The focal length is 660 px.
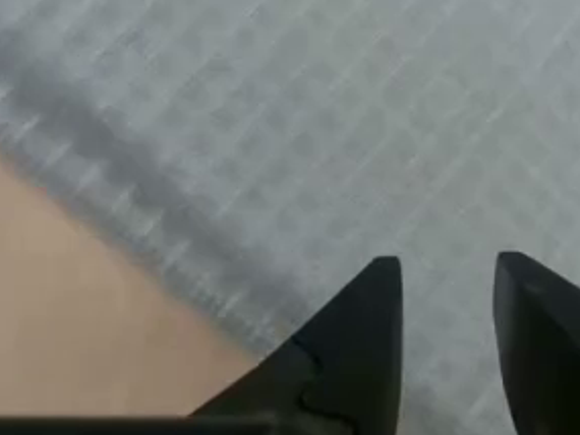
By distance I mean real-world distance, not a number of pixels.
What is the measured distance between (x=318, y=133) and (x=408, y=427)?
62 mm

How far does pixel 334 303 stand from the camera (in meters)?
0.085

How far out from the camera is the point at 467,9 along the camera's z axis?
13.3cm

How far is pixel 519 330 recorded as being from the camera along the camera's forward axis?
0.290 feet

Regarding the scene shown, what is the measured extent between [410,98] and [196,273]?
55 mm

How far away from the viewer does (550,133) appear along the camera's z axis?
0.135m

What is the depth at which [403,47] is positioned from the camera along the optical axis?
0.432 ft

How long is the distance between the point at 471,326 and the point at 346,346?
6.9cm

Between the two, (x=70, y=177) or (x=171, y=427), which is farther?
(x=70, y=177)

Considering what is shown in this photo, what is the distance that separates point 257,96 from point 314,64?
0.043 feet

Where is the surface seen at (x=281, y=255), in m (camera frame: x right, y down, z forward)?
(-0.001, 0.007, 0.131)

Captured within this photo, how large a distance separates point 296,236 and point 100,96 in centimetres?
4.5

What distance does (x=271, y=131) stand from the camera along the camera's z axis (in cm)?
13.0

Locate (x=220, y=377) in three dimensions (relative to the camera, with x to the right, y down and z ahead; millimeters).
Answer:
(-13, 30, 131)

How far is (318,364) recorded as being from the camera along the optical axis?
68mm

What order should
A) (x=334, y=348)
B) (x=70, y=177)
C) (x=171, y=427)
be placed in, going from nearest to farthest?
1. (x=171, y=427)
2. (x=334, y=348)
3. (x=70, y=177)

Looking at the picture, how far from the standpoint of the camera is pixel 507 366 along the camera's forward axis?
95mm

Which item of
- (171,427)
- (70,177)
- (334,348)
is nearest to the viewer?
(171,427)

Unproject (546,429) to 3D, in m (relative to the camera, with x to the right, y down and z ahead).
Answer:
(0.032, 0.026, 0.080)

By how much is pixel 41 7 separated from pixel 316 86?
53 millimetres

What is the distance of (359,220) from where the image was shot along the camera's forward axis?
13.2 centimetres

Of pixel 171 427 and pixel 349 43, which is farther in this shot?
pixel 349 43

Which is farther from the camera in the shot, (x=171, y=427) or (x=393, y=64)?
(x=393, y=64)
